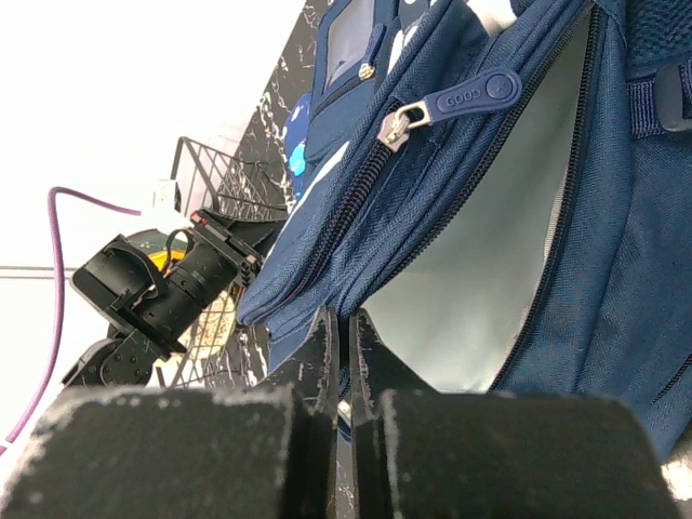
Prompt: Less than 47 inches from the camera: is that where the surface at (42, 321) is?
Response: Yes.

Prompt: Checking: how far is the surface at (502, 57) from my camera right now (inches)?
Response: 5

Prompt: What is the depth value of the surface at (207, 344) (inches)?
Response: 29

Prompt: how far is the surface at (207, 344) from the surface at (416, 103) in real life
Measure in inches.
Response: 27

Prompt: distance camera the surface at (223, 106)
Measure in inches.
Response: 29

